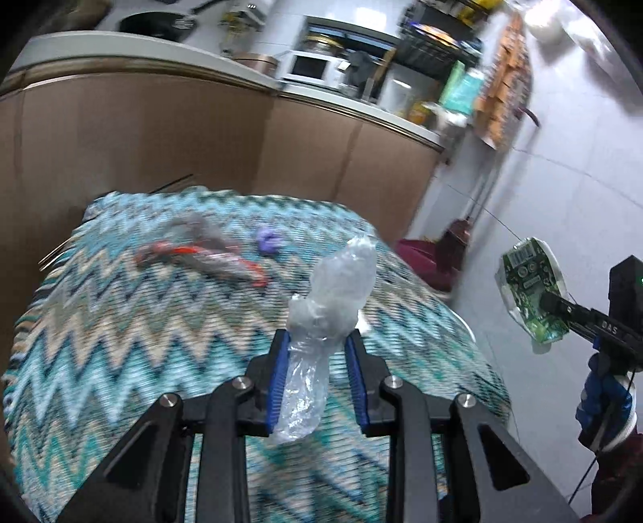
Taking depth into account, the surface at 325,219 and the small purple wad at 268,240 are 208 mm apart.
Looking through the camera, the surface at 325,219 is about 525 mm away.
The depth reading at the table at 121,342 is 175 mm.
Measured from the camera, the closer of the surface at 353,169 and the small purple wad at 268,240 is the small purple wad at 268,240.
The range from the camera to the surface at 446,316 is 369 mm.
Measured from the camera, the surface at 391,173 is 1153 mm away.
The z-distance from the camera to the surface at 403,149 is 1073 mm.
